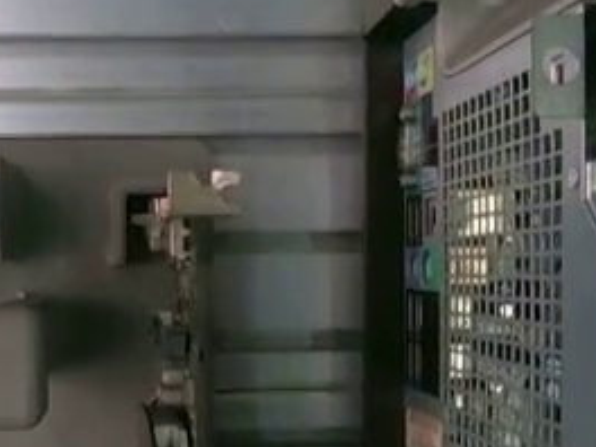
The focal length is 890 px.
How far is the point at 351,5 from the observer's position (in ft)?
1.22

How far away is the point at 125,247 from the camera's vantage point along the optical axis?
0.31m

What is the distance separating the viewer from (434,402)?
320 mm

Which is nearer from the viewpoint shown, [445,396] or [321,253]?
[445,396]

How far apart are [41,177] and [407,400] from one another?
16.7 centimetres

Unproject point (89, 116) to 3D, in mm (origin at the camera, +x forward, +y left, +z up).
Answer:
(354, 84, 43)

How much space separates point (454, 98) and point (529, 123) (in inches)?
2.22

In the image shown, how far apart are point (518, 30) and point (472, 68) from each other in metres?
0.04

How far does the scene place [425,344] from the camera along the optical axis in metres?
0.33

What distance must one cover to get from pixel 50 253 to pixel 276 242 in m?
0.09

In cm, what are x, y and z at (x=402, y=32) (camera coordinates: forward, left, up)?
(34.5, -3.7, 7.0)

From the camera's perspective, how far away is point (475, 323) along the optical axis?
0.29 m

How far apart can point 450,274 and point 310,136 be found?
0.09 metres

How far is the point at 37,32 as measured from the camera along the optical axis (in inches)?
13.83

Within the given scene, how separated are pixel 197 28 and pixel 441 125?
0.11 m

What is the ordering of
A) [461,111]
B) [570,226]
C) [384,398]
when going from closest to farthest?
[570,226]
[461,111]
[384,398]

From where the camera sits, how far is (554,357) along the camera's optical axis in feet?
0.77

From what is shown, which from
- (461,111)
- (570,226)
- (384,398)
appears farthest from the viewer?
(384,398)

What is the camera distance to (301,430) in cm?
36.3

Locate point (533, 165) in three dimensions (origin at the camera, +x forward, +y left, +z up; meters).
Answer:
(0.247, -0.061, 0.014)

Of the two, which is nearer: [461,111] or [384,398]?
[461,111]

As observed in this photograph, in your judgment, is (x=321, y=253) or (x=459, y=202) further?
(x=321, y=253)

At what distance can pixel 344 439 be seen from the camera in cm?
36.5
